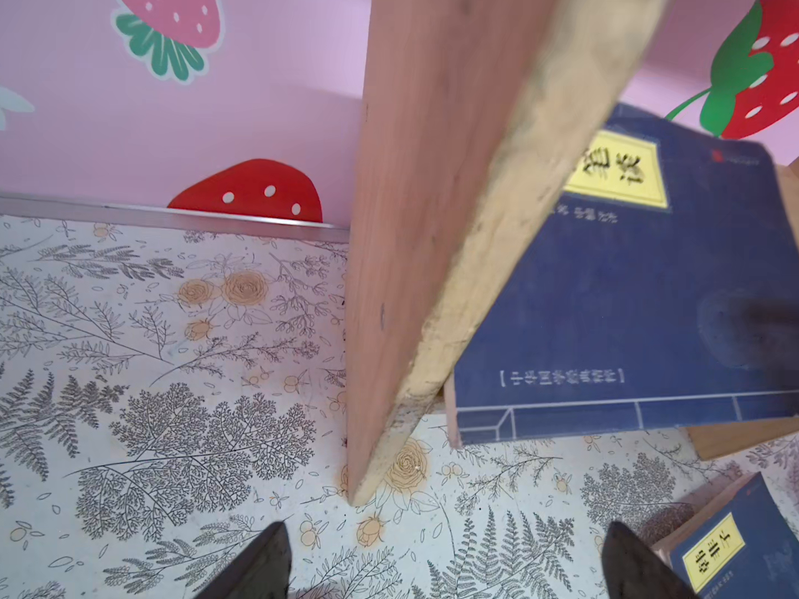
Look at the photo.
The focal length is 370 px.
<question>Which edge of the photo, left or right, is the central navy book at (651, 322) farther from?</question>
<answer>Left.</answer>
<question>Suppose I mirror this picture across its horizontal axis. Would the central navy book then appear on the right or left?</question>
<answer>Right.</answer>
